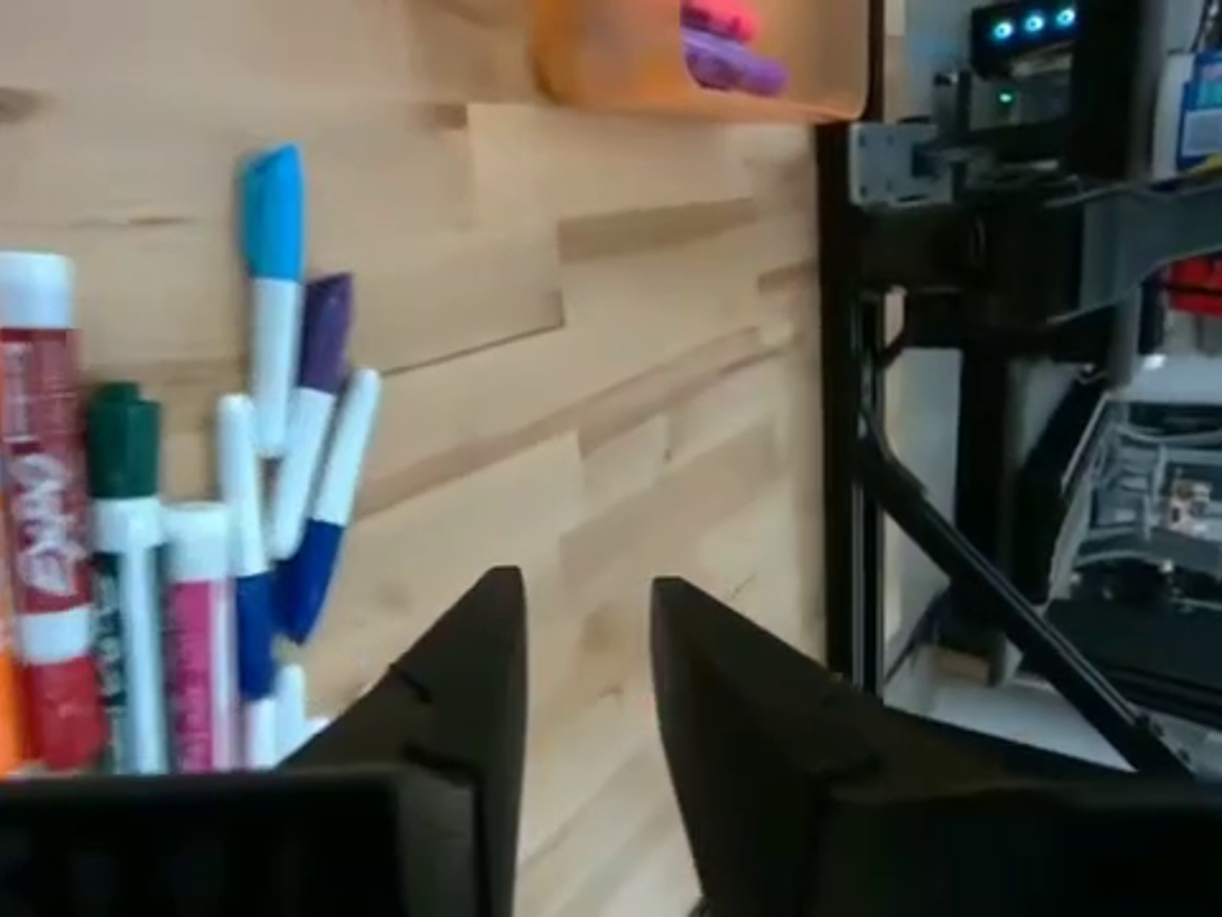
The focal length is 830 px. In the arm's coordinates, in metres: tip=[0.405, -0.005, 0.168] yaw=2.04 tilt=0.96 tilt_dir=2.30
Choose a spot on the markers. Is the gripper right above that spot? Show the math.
Markers: at (110, 551)
Where the gripper would land: (85, 503)
Error right in the picture ≈ 0.005 m
Error up in the picture ≈ -0.013 m
Picture right, in the arm's axes = (cos(yaw), sin(yaw)) = (cos(2.04), sin(2.04)) = (-0.452, 0.892)
Picture up, in the arm's axes = (-sin(yaw), cos(yaw)) = (-0.892, -0.452)
Move = error right · picture right + error up · picture up = 0.005 · (-0.452, 0.892) + (-0.013) · (-0.892, -0.452) = (0.009, 0.010) m
New position = tip + move = (0.405, -0.005) + (0.009, 0.010) = (0.414, 0.005) m
Length of the move = √(0.009² + 0.010²) = 0.013 m
Lined up (within 0.02 m)? 0.013 < 0.02, so yes
